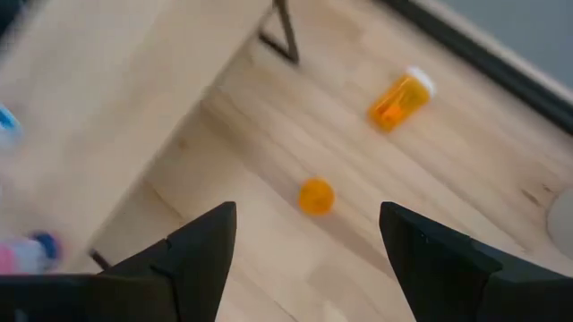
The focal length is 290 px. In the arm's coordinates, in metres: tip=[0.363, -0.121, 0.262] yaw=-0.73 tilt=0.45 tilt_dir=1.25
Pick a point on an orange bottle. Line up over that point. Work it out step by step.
Orange bottle: pixel (315, 196)
Spot straight below the gripper: (330, 191)
Gap right in the image ~ -0.016 m
Gap up in the image ~ -0.005 m
Image right, in the arm's axes = (cos(yaw), sin(yaw)) = (cos(-0.73), sin(-0.73)) = (0.745, -0.667)
Image up, in the arm's axes = (-sin(yaw), cos(yaw)) = (0.667, 0.745)
Move = gap right * image right + gap up * image up = -0.016 * (0.745, -0.667) + (-0.005) * (0.667, 0.745) = (-0.015, 0.007) m
New position = tip + move = (0.363, -0.121) + (-0.015, 0.007) = (0.348, -0.114) m
Distance to move = sqrt((-0.015)**2 + 0.007**2) = 0.017 m
Lined up already (within 0.02 m)? 0.017 < 0.02, so yes
